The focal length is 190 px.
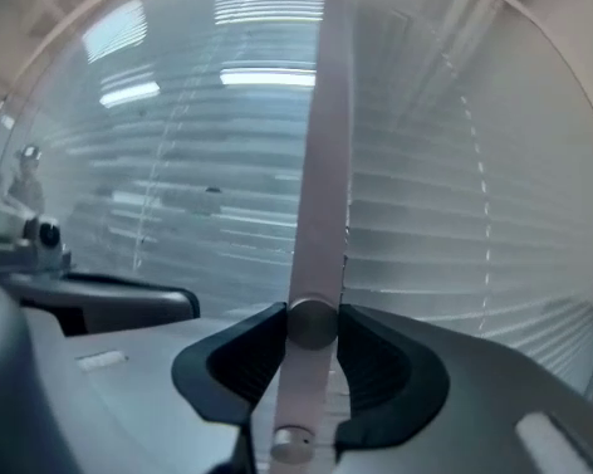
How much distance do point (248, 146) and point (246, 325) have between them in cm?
14.9

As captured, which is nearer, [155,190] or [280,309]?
[280,309]

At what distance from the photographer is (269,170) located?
0.524ft

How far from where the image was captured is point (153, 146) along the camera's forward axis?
171 mm

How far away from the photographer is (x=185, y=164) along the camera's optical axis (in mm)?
167

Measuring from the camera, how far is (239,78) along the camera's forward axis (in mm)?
168

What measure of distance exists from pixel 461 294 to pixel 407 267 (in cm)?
6.3

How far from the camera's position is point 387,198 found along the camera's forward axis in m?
0.140

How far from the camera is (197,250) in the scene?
0.161 m

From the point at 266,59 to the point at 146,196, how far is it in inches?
8.04

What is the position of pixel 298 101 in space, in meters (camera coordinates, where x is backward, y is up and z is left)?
(-0.160, 0.134, 0.000)

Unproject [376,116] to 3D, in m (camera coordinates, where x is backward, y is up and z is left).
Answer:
(-0.145, 0.111, -0.074)

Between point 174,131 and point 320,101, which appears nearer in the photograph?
point 320,101

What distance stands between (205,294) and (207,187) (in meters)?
0.095

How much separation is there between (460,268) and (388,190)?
0.096 metres

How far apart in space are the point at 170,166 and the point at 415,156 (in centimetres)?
23.8

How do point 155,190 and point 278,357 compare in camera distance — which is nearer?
point 278,357

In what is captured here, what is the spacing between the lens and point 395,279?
13.6cm

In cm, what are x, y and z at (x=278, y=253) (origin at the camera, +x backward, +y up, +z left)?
(-15.5, -1.3, 1.5)

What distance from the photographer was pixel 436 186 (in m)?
0.139

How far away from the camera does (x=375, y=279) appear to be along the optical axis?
0.137 meters
